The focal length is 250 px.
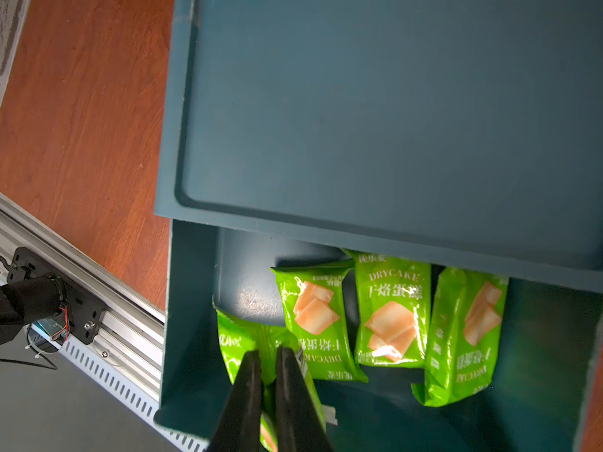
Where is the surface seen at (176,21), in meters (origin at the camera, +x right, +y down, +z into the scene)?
(-0.055, -0.083, 0.103)

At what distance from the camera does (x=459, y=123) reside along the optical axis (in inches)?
3.86

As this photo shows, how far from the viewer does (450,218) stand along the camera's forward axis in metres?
0.100

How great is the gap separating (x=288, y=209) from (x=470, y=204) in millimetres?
66

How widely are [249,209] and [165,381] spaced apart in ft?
0.419

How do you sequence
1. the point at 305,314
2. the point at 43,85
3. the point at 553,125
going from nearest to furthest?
1. the point at 553,125
2. the point at 305,314
3. the point at 43,85

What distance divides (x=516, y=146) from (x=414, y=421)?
0.501 ft

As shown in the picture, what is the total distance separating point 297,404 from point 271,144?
0.278 feet

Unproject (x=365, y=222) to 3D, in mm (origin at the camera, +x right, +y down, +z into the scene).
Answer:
(24, -1, 103)

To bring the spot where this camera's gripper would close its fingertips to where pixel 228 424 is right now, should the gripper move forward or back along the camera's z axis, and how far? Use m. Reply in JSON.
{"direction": "back", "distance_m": 0.041}

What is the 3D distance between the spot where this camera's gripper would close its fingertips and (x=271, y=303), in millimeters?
83

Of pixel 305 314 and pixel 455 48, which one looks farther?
pixel 305 314

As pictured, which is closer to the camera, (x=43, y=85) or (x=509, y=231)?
(x=509, y=231)

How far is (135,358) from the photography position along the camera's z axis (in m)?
0.359

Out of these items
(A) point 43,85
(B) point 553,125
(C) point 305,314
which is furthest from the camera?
(A) point 43,85

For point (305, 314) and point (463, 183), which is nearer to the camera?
point (463, 183)

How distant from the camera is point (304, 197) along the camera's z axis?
0.343 ft

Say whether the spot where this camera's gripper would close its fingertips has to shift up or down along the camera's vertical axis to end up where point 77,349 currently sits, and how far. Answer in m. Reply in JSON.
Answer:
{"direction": "down", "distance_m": 0.136}

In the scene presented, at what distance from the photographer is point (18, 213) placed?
1.225ft

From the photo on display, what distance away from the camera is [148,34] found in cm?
33.1

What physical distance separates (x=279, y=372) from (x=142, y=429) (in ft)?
1.452

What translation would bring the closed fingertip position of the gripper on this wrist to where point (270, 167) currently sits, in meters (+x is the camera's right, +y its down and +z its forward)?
(-0.002, -0.073, 0.010)

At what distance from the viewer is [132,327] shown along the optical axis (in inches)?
14.24

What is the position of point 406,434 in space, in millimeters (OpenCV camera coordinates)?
(60, 114, 157)

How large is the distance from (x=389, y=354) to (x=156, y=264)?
33.2 centimetres

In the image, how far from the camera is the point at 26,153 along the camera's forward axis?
363mm

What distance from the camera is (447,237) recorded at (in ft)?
0.330
